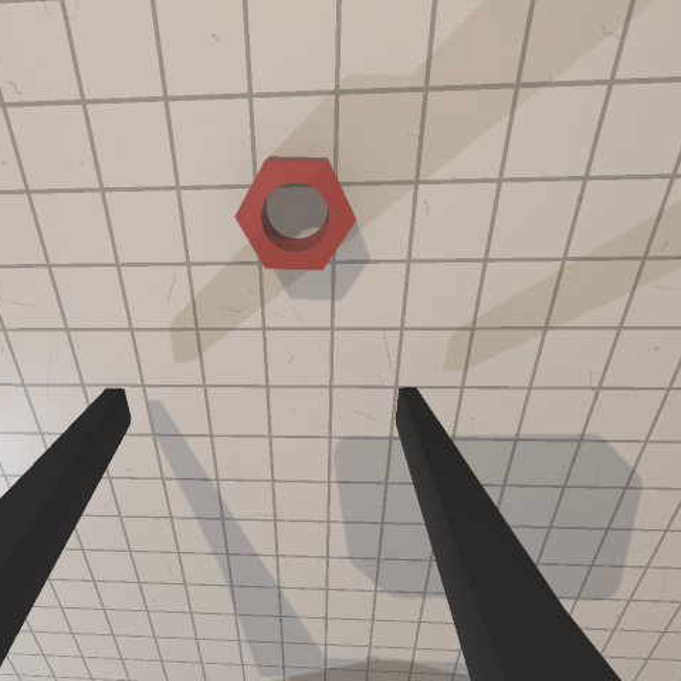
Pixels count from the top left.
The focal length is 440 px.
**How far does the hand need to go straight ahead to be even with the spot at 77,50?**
0.4 in

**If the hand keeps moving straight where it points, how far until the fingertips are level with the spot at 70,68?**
0.4 in

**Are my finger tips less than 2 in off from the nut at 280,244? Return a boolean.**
True

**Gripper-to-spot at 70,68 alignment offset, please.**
1.3 in to the left and 2.6 in up

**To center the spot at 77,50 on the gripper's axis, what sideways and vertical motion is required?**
1.3 in to the left and 2.7 in up

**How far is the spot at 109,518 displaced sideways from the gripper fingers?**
1.9 in to the left

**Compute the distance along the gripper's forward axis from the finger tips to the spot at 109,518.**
0.4 in

